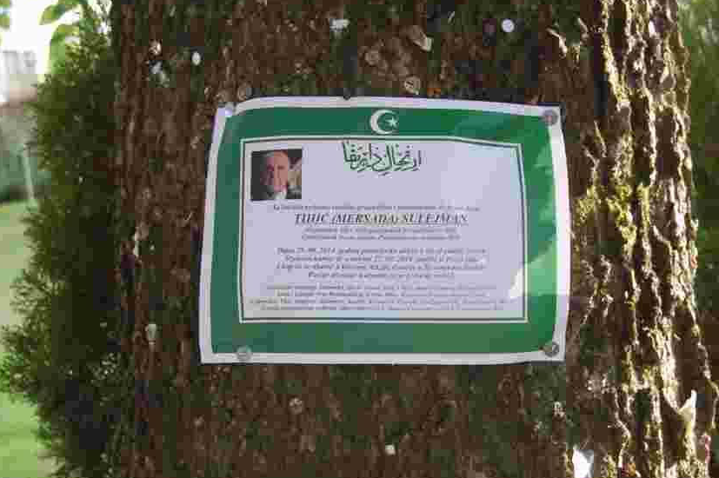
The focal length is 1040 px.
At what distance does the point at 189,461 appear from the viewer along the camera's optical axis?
66.5 inches

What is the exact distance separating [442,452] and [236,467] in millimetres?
324

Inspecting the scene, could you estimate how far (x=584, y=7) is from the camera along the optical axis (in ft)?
5.55

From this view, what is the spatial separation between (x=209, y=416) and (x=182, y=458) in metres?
0.10

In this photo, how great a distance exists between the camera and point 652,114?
71.2 inches

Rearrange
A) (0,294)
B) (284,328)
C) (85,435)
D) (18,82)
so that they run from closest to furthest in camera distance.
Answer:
(284,328) → (85,435) → (0,294) → (18,82)

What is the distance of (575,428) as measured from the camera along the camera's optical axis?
164cm

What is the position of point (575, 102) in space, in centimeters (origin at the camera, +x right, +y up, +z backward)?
(35, 22, -168)

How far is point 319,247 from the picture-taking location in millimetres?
1570

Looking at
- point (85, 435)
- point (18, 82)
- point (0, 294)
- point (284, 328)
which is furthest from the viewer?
point (18, 82)

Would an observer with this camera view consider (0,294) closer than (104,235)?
No

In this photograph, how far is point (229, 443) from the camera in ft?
5.40

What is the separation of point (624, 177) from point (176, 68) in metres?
0.77

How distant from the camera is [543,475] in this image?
5.31ft

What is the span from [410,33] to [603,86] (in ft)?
1.12

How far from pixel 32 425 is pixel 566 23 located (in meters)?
6.31

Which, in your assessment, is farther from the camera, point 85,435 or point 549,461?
point 85,435

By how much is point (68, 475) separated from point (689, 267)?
135cm

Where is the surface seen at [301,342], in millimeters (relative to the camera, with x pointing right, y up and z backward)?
(-89, -160, -1596)

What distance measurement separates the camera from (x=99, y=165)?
2228 mm

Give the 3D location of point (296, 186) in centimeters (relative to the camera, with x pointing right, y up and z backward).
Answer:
(-10, 8, -159)

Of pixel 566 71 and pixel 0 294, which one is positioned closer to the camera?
pixel 566 71

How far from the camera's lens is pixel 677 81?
1921 millimetres
